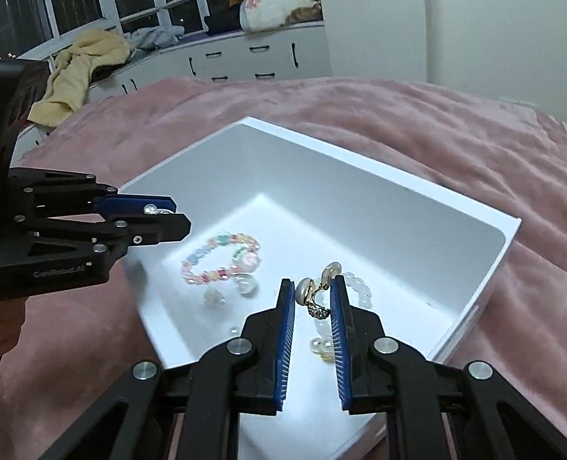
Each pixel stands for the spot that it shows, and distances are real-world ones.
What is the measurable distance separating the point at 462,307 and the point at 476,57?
1.08 m

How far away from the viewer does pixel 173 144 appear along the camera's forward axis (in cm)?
53.1

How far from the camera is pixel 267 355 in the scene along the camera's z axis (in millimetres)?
77

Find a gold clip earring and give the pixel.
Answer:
(312, 294)

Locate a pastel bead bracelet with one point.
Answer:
[221, 258]

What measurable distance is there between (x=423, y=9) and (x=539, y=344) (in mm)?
1039

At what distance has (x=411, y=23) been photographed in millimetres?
798

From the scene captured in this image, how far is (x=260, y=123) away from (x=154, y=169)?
0.391 ft

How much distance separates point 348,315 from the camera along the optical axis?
0.298 feet

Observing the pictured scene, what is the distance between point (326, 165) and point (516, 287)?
0.18 m

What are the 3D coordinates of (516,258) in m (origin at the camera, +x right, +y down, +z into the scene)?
(0.193, 0.028, 0.203)

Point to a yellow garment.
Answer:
(77, 72)

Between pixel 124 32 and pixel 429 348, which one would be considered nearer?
pixel 429 348

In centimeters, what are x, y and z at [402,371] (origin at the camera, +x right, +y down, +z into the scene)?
(2.7, 3.4, 6.4)

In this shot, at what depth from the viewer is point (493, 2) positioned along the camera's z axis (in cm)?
63.6

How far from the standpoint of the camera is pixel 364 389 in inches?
2.48

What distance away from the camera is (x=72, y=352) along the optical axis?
0.846 feet

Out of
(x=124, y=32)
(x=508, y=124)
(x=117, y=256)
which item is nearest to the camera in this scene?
(x=117, y=256)

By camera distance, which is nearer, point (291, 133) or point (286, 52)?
point (291, 133)

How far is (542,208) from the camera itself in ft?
0.71
